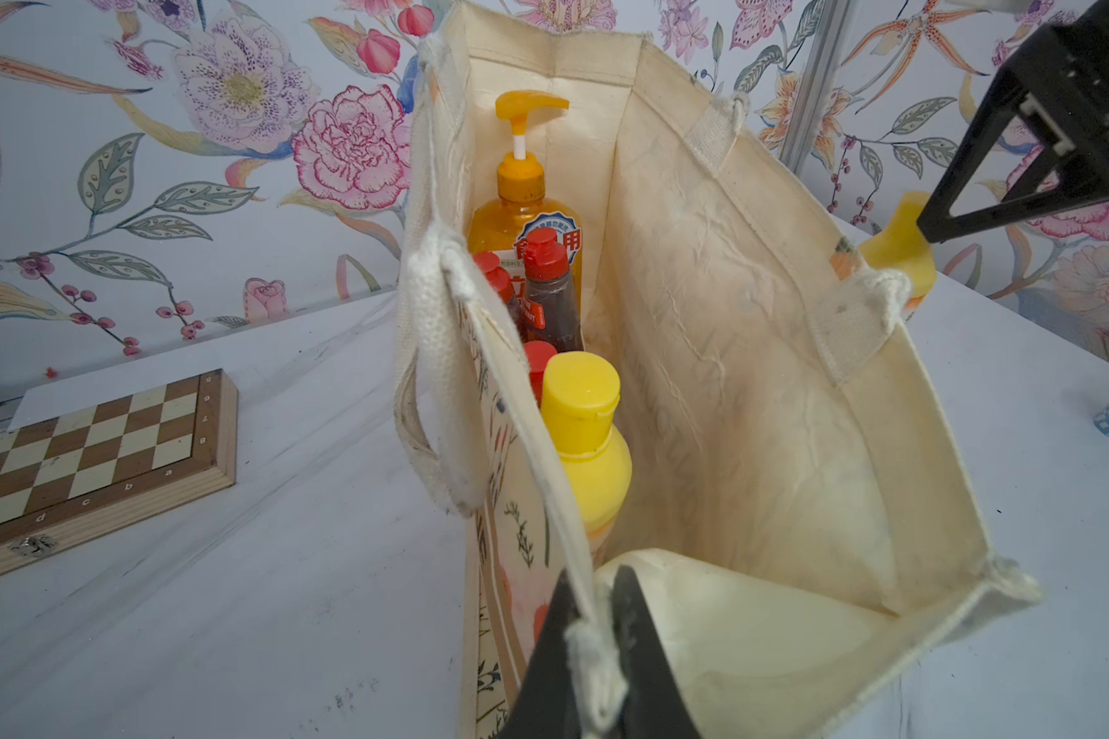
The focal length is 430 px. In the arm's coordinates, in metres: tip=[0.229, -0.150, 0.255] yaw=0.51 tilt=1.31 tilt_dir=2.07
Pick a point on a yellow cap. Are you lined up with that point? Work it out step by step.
Yellow cap: at (583, 427)
Going straight down, the gripper lands at: (601, 592)
Offset right in the picture ≈ -0.005 m
Offset up in the picture ≈ 0.056 m
Picture right, in the arm's axes = (cos(yaw), sin(yaw)) = (cos(0.51), sin(0.51)) = (0.873, 0.488)
Picture up, in the arm's axes = (-sin(yaw), cos(yaw)) = (-0.488, 0.873)
Move = offset right × picture right + offset up × picture up = -0.005 × (0.873, 0.488) + 0.056 × (-0.488, 0.873) = (-0.032, 0.046) m
New position = tip + move = (0.229, -0.150) + (-0.032, 0.046) = (0.197, -0.104) m
Length of the move = √((-0.032)² + 0.046²) = 0.056 m
Lined up (within 0.02 m)? 0.056 ≥ 0.02, so no
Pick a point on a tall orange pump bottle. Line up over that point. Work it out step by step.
Tall orange pump bottle: at (521, 207)
Going straight down, the gripper lands at: (601, 592)
Offset right in the picture ≈ -0.058 m
Offset up in the picture ≈ 0.264 m
Picture right, in the arm's axes = (cos(yaw), sin(yaw)) = (cos(0.51), sin(0.51)) = (0.873, 0.488)
Picture up, in the arm's axes = (-sin(yaw), cos(yaw)) = (-0.488, 0.873)
Move = offset right × picture right + offset up × picture up = -0.058 × (0.873, 0.488) + 0.264 × (-0.488, 0.873) = (-0.179, 0.202) m
New position = tip + move = (0.229, -0.150) + (-0.179, 0.202) = (0.050, 0.052) m
Length of the move = √((-0.179)² + 0.202²) = 0.270 m
Lined up to begin with (within 0.02 m)? 0.270 ≥ 0.02, so no
